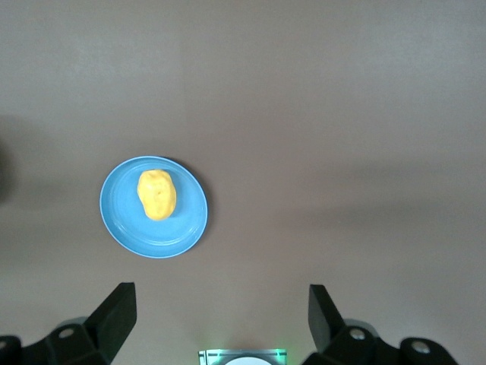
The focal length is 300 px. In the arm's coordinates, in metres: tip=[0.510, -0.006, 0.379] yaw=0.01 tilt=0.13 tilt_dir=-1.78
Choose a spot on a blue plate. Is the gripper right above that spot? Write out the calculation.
Blue plate: pixel (164, 239)
Going straight down, the gripper lands at: (242, 165)
Error right in the picture: about -0.154 m
Error up in the picture: about -0.143 m
Picture right, in the arm's axes = (cos(yaw), sin(yaw)) = (cos(0.01), sin(0.01)) = (1.000, 0.010)
Picture up, in the arm's axes = (-sin(yaw), cos(yaw)) = (-0.010, 1.000)
Move = error right * picture right + error up * picture up = -0.154 * (1.000, 0.010) + (-0.143) * (-0.010, 1.000) = (-0.153, -0.145) m
Target = tip + move = (0.510, -0.006) + (-0.153, -0.145) = (0.357, -0.151) m
Distance to move = sqrt((-0.153)^2 + (-0.145)^2) = 0.211 m
Lined up (within 0.02 m)? 0.211 >= 0.02, so no
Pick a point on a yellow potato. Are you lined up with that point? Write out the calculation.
Yellow potato: pixel (156, 189)
Going straight down, the gripper lands at: (242, 165)
Error right in the picture: about -0.145 m
Error up in the picture: about -0.031 m
Picture right, in the arm's axes = (cos(yaw), sin(yaw)) = (cos(0.01), sin(0.01)) = (1.000, 0.010)
Picture up, in the arm's axes = (-sin(yaw), cos(yaw)) = (-0.010, 1.000)
Move = error right * picture right + error up * picture up = -0.145 * (1.000, 0.010) + (-0.031) * (-0.010, 1.000) = (-0.145, -0.032) m
Target = tip + move = (0.510, -0.006) + (-0.145, -0.032) = (0.365, -0.038) m
Distance to move = sqrt((-0.145)^2 + (-0.032)^2) = 0.148 m
Lined up (within 0.02 m)? 0.148 >= 0.02, so no
